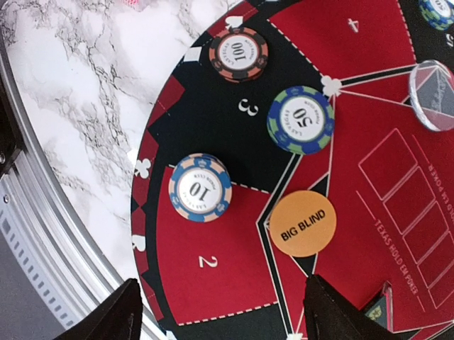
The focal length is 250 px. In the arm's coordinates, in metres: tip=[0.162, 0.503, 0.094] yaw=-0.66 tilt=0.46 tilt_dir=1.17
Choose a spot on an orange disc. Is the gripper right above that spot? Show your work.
Orange disc: pixel (303, 219)
Spot straight below the gripper: (236, 238)
Error right in the picture ≈ 0.047 m
Error up in the picture ≈ 0.015 m
Picture right, in the arm's axes = (cos(yaw), sin(yaw)) = (cos(-0.66), sin(-0.66)) = (0.790, -0.613)
Picture up, in the arm's axes = (-sin(yaw), cos(yaw)) = (0.613, 0.790)
Move = error right × picture right + error up × picture up = 0.047 × (0.790, -0.613) + 0.015 × (0.613, 0.790) = (0.046, -0.017) m
New position = tip + move = (0.162, 0.503) + (0.046, -0.017) = (0.208, 0.486) m
Distance to move = √(0.046² + (-0.017)²) = 0.049 m
Lined up (within 0.02 m)? 0.049 ≥ 0.02, so no
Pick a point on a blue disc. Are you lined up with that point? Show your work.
Blue disc: pixel (300, 124)
Spot straight below the gripper: (236, 238)
Error right in the picture ≈ 0.040 m
Error up in the picture ≈ 0.077 m
Picture right, in the arm's axes = (cos(yaw), sin(yaw)) = (cos(-0.66), sin(-0.66)) = (0.790, -0.613)
Picture up, in the arm's axes = (-sin(yaw), cos(yaw)) = (0.613, 0.790)
Move = error right × picture right + error up × picture up = 0.040 × (0.790, -0.613) + 0.077 × (0.613, 0.790) = (0.079, 0.036) m
New position = tip + move = (0.162, 0.503) + (0.079, 0.036) = (0.241, 0.539) m
Distance to move = √(0.079² + 0.036²) = 0.087 m
Lined up (within 0.02 m)? 0.087 ≥ 0.02, so no
